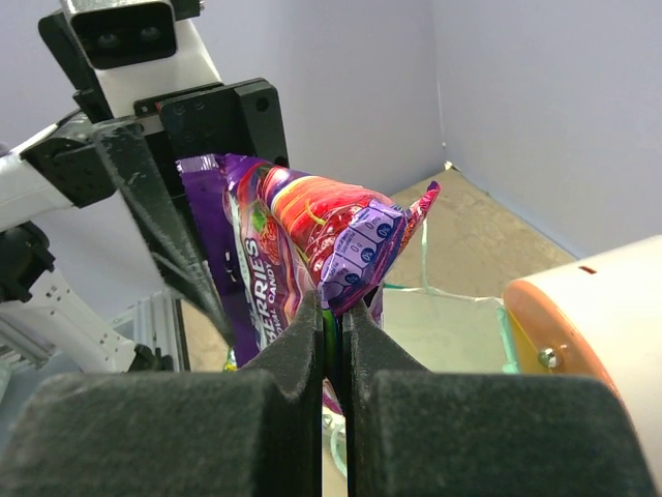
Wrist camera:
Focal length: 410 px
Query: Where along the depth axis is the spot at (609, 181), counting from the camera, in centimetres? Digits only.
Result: 58.5
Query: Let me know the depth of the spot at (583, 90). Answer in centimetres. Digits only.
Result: 55.9
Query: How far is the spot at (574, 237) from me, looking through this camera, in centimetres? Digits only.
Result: 70.7
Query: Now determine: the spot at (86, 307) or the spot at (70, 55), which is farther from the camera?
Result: spot at (86, 307)
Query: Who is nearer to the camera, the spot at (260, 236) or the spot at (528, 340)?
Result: spot at (260, 236)
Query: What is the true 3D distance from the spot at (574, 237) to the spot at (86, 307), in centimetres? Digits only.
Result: 78.4
